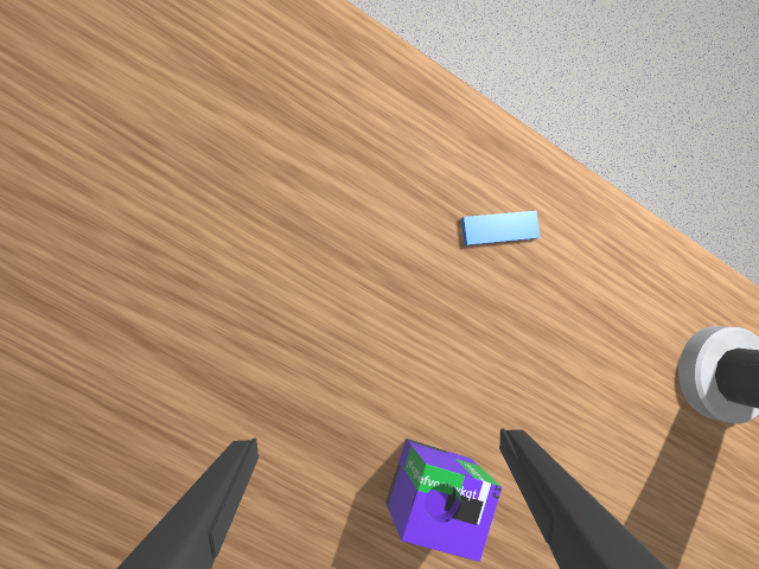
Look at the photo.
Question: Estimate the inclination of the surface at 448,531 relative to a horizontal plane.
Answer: Approximately 0 deg.

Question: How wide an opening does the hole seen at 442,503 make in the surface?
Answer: Approximately 3 cm.

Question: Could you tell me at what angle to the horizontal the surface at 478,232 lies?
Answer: Approximately 0 deg.

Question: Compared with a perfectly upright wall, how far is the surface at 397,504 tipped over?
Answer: Approximately 0 deg.

